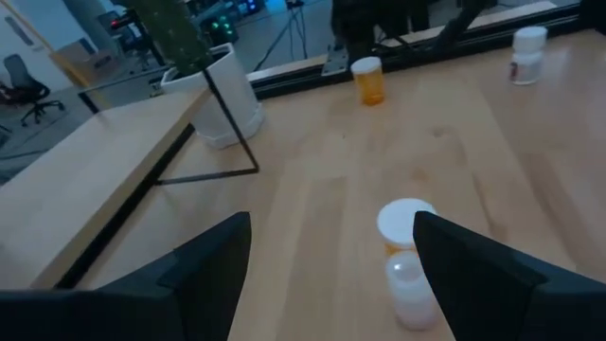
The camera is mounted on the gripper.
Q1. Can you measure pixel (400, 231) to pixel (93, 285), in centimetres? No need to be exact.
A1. Somewhere around 38 centimetres.

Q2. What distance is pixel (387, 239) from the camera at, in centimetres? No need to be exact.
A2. Depth: 22 centimetres.

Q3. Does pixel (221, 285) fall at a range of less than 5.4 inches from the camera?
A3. yes

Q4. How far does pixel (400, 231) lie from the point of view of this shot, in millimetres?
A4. About 225 millimetres.

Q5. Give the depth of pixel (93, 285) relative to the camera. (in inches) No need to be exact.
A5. Roughly 15 inches.

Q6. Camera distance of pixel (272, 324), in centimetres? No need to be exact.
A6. It's about 27 centimetres away.

